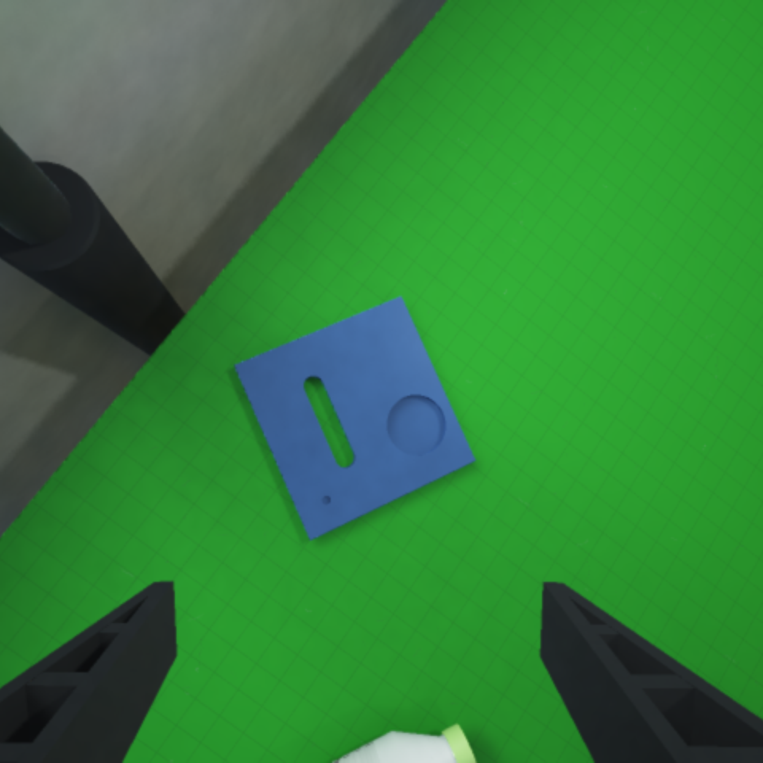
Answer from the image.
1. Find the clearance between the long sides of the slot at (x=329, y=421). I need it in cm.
1.7
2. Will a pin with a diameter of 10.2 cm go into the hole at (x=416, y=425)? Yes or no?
no
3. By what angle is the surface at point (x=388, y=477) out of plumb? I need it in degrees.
90
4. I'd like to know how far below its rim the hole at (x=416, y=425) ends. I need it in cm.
0.6
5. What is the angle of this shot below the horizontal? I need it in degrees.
77
